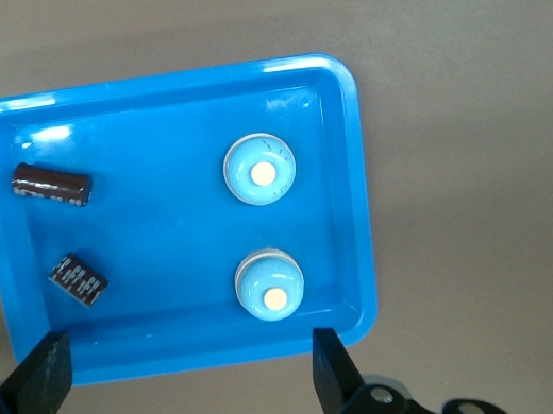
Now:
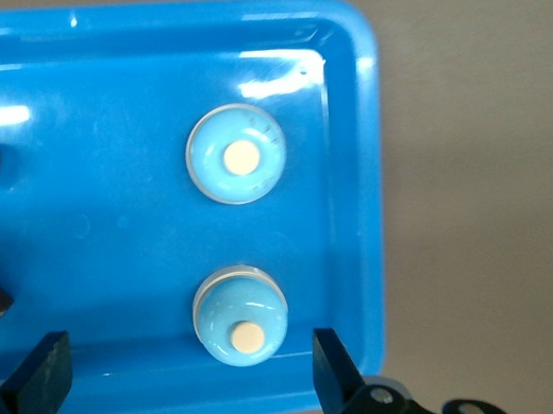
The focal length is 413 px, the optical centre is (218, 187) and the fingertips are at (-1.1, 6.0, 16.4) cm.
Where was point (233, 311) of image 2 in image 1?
[264, 281]
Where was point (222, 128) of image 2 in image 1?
[248, 153]
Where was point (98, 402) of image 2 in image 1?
[171, 349]
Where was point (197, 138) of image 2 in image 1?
[230, 160]
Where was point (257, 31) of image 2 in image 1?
[268, 80]
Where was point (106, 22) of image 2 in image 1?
[162, 86]
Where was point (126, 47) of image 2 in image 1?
[175, 99]
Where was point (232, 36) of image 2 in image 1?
[250, 85]
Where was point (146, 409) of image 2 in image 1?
[206, 352]
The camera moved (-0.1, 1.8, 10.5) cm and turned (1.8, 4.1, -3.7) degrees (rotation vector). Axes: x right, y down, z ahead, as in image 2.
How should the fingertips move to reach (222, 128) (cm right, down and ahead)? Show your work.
In image 1: (248, 153)
Lens distortion: small
Corrected for the turn = (248, 153) rotated by (-1.8, -4.1, 3.7) degrees = (220, 167)
Parallax in y = 167 - 128 = 39 px
Pixels from centre = 167 - 187 = -20 px
Depth = (focal length × move down - pixels from centre × move ahead) / parallax = (413 × 1.8 - (-20) × 10.5) / 39 = (743.4 - (-210)) / 39 = 953.4 / 39 = 24.4 cm
Right of the camera = (x - centre x) × depth / focal length = (222 - 218) × 24.4 / 413 = 0.2 cm
Down from the camera = (y - centre y) × depth / focal length = (128 - 187) × 24.4 / 413 = -3.5 cm
From the fingertips = (right, down, depth) - fingertips = (0.2, -3.5, 24.4) - (-1.1, 6.0, 16.4) = (1.3, -9.5, 8.0) cm
If I closed now, would that point be between the fingertips? no
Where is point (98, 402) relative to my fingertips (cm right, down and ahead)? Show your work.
In image 1: (171, 349)
Lens distortion: small
Corrected for the turn = (171, 349) rotated by (-1.8, -4.1, 3.7) degrees = (129, 362)
Parallax in y = 362 - 402 = -40 px
Pixels from centre = 362 - 187 = 175 px
Depth = (focal length × move down - pixels from centre × move ahead) / parallax = (413 × 1.8 - 175 × 10.5) / (-40) = (743.4 - 1837.5) / (-40) = -1094.1 / (-40) = 27.4 cm
Right of the camera ≈ -8.1 cm
Down from the camera ≈ 14.4 cm
From the fingertips = (right, down, depth) - fingertips = (-8.1, 14.4, 27.4) - (-1.1, 6.0, 16.4) = (-7.0, 8.4, 11.0) cm
If I closed now, would that point be between the fingertips? no
